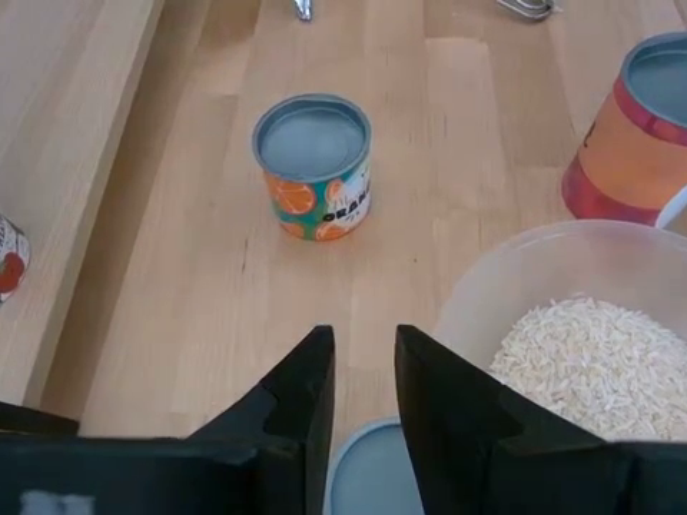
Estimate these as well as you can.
The up/down move of the end effector in its own frame that lines it up with the tomato can at (684, 112) is 4.9 cm up.
The TCP must translate sideways to align with the tomato can at (684, 112), by 15.5 cm right.
The tomato can at (684, 112) sits 20.7 cm from the camera.
